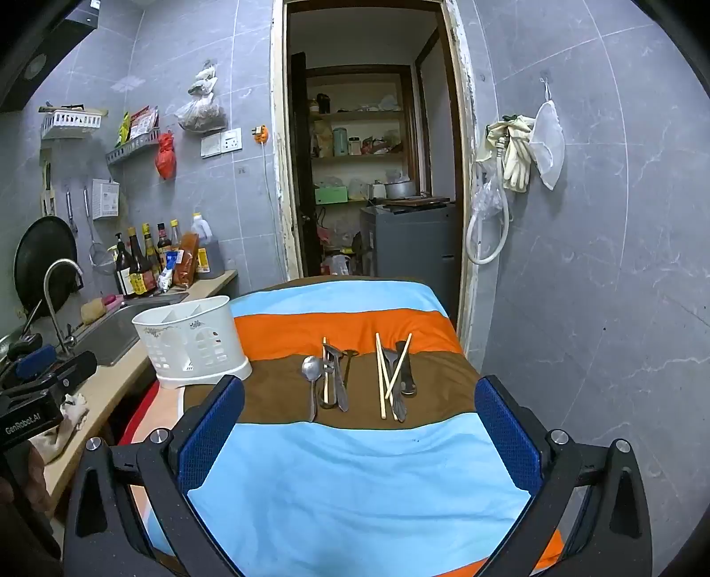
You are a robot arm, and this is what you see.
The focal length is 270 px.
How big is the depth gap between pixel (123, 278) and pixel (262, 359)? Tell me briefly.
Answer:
Measured from the camera, pixel (123, 278) sits behind pixel (262, 359) by 305mm.
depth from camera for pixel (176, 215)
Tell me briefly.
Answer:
Pixel (176, 215) lies at roughly 893mm from the camera.
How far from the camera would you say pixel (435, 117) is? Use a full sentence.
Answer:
Seen from the camera, pixel (435, 117) lies at a depth of 1504mm.
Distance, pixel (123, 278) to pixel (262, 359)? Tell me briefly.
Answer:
The distance from pixel (123, 278) to pixel (262, 359) is 808mm.
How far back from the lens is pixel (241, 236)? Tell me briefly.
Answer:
The photo places pixel (241, 236) at a depth of 954mm.
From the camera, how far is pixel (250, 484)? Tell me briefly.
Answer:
Pixel (250, 484) sits 217mm from the camera.
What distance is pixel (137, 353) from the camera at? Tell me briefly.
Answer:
Pixel (137, 353) sits 455mm from the camera.
